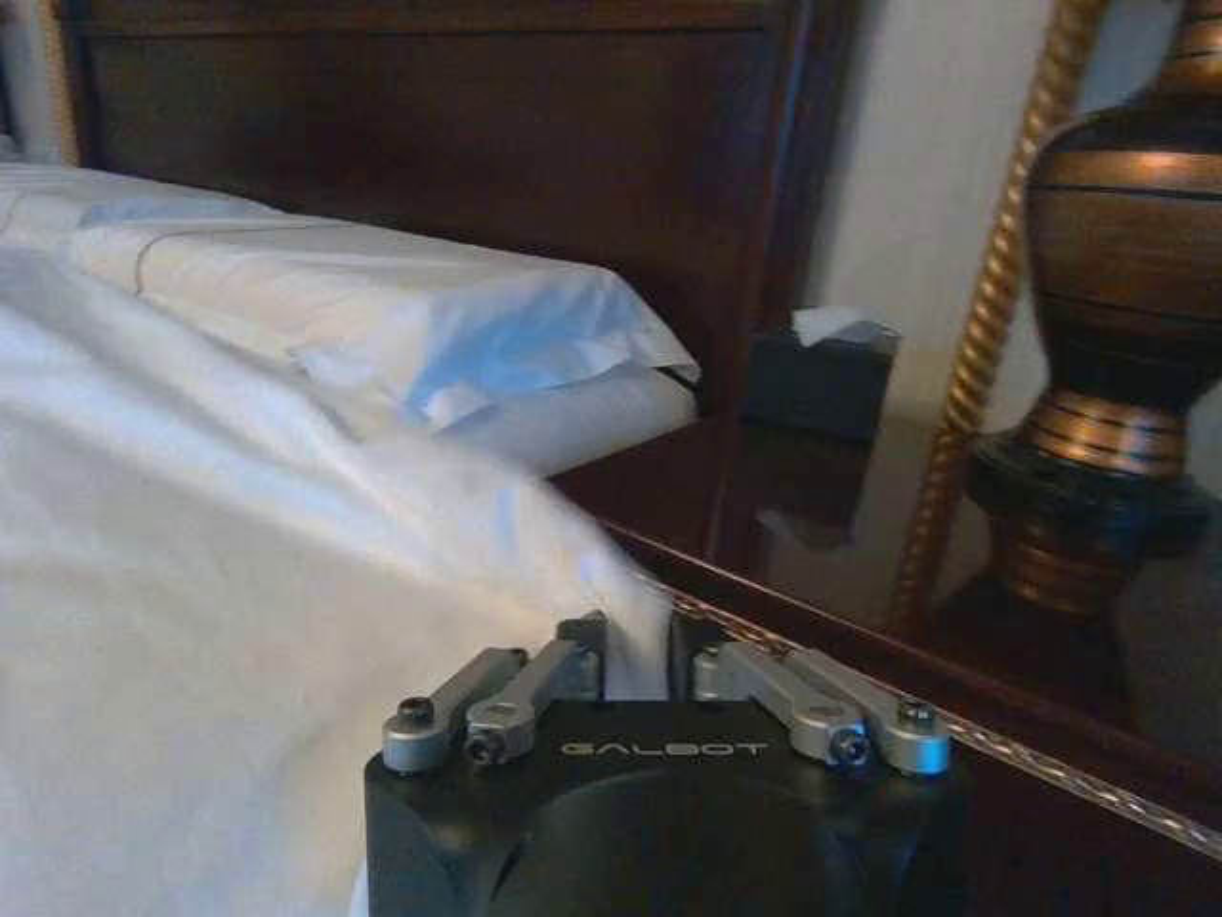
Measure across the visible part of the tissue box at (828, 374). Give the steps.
Real span ≈ 11.6 cm
Opposite edges: (751, 360), (884, 385)
Apparent span = √((884 - 751)² + (385 - 360)²) = 135 px
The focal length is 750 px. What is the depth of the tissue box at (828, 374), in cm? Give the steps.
Depth = focal length · real span / apparent span = 750 · 11.6 / 135 = 64.4 cm
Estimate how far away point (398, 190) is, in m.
1.18
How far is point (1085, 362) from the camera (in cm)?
50.1
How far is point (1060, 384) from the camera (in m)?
0.53
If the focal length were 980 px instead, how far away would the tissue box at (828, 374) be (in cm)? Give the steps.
Depth = focal length · real span / apparent span = 980 · 11.6 / 135 = 84.2 cm
